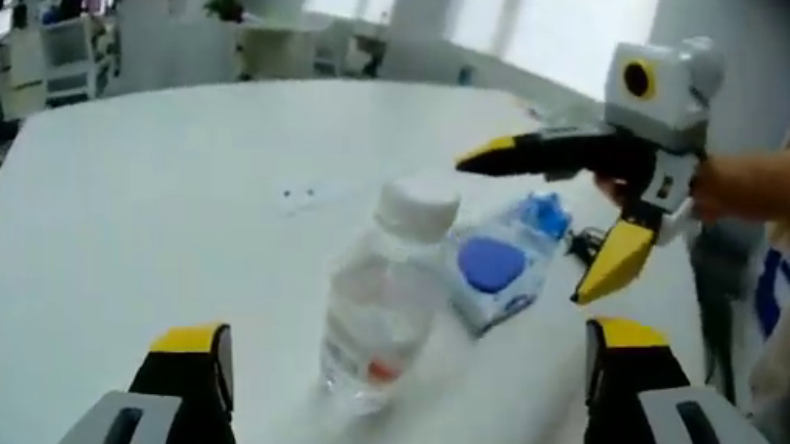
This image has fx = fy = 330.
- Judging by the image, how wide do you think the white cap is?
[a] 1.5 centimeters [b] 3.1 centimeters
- b
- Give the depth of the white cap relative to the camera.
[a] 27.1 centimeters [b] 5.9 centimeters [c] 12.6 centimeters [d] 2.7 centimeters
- c
